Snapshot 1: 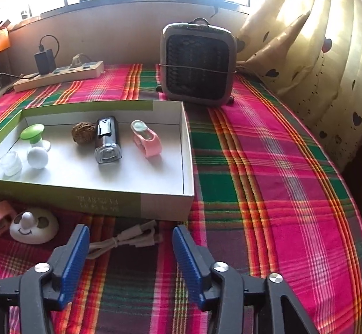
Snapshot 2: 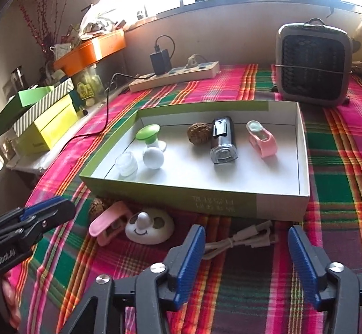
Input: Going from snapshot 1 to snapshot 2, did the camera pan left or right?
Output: left
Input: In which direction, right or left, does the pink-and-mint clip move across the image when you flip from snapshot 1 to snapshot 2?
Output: right
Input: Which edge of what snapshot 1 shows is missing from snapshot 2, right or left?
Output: right
